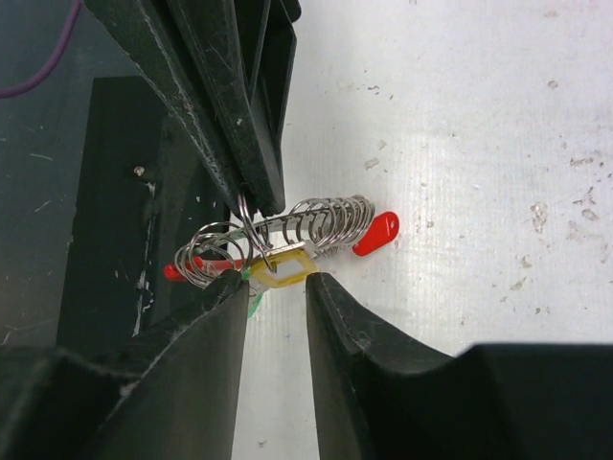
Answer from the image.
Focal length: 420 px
**Question:** When you look at this picture and think about how far things are from the camera, which would you say is nearer, the spot at pixel (40, 121) or the spot at pixel (256, 347)?
**Answer:** the spot at pixel (256, 347)

**Question:** Please tell me whether the spot at pixel (169, 165) or the spot at pixel (265, 49) is farther from the camera.
**Answer:** the spot at pixel (169, 165)

**Question:** Camera distance of the spot at pixel (42, 277)?
**Answer:** 33.7 centimeters

